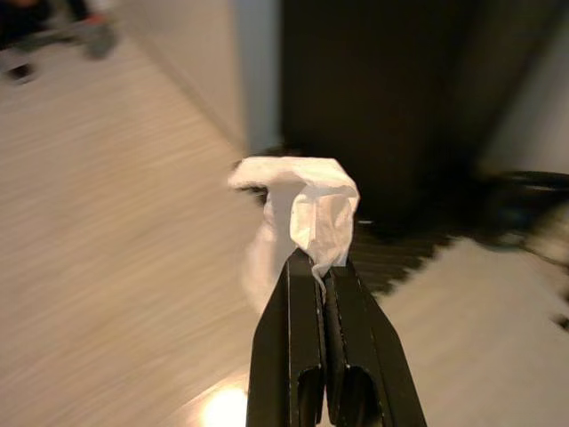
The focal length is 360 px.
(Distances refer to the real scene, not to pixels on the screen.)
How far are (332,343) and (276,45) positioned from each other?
906 mm

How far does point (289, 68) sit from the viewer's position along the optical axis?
0.87 m

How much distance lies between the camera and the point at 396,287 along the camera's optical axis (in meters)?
0.84

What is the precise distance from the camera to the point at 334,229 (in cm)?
9.7

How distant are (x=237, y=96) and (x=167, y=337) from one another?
2.008 ft

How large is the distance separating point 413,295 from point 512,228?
274 mm

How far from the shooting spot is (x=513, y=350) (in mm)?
772

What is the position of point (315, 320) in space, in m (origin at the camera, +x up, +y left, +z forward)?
(-0.023, -0.006, 0.075)

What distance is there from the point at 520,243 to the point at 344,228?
3.120ft

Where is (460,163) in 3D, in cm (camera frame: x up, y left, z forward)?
(10.7, -41.5, 84.8)

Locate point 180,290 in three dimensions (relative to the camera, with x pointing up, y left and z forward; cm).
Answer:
(-19.1, 24.4, 85.5)

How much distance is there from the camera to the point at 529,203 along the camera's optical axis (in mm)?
793

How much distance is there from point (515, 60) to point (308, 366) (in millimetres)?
893

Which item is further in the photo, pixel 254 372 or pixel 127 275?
pixel 127 275

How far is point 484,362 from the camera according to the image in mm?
761

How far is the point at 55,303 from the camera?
2.777ft

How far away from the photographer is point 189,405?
2.413ft

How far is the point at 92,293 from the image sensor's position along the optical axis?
0.86 m

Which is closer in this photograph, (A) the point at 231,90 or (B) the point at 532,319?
(B) the point at 532,319

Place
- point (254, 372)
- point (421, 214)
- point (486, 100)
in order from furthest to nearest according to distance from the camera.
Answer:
point (421, 214)
point (486, 100)
point (254, 372)

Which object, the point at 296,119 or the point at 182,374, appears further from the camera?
the point at 296,119

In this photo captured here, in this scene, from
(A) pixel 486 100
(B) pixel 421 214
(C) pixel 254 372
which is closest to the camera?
(C) pixel 254 372

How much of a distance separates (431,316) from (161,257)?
64.9cm
